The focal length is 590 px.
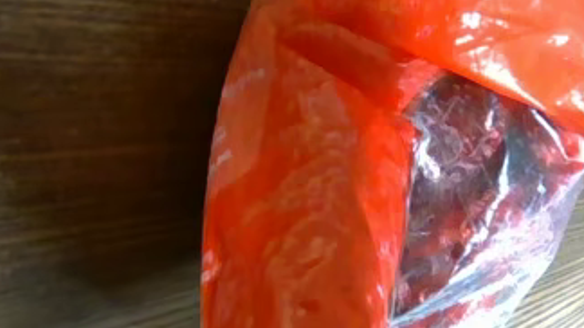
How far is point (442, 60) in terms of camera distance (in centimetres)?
7.7

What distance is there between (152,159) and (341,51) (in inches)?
1.65

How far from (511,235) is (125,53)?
7.3 centimetres

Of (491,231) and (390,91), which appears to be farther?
(491,231)

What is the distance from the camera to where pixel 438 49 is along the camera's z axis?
76mm

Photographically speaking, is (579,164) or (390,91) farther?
(579,164)

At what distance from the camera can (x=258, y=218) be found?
70mm

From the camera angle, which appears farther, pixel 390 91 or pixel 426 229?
pixel 426 229

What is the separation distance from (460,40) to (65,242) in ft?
0.227

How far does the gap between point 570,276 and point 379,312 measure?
0.258 metres

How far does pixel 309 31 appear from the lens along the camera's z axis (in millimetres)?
78

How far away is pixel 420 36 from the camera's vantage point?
0.249 feet

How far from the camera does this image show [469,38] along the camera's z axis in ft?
0.256

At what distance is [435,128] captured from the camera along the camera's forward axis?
0.305 ft

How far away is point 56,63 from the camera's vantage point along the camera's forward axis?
0.085m

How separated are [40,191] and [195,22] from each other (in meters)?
0.036

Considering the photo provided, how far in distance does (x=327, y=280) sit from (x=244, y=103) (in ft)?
0.087

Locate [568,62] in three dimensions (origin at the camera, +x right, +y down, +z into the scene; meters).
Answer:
(0.043, -0.016, 0.089)

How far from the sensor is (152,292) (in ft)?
0.369

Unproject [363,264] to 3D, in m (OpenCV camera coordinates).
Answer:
(0.008, 0.011, 0.067)

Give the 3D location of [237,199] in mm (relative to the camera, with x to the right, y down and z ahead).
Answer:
(-7, 4, 73)
